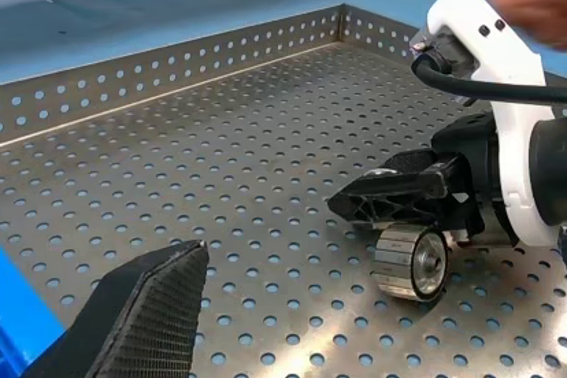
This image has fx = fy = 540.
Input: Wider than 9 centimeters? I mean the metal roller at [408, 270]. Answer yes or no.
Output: No
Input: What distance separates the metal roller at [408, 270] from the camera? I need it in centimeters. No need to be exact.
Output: Roughly 26 centimeters
